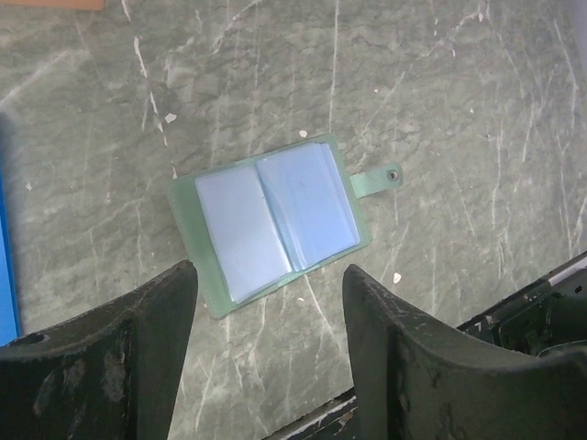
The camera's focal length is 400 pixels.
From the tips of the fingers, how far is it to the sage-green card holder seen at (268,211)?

approx. 152 mm

